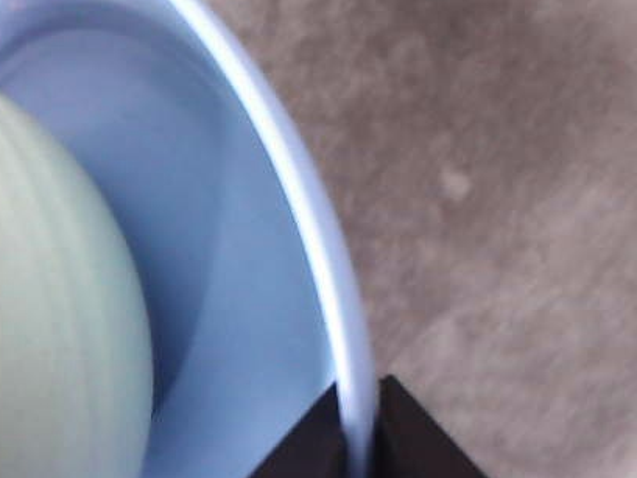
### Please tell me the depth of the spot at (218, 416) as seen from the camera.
14.1 centimetres

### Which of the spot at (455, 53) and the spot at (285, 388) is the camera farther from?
the spot at (455, 53)

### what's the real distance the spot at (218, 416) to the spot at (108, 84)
7.2 centimetres

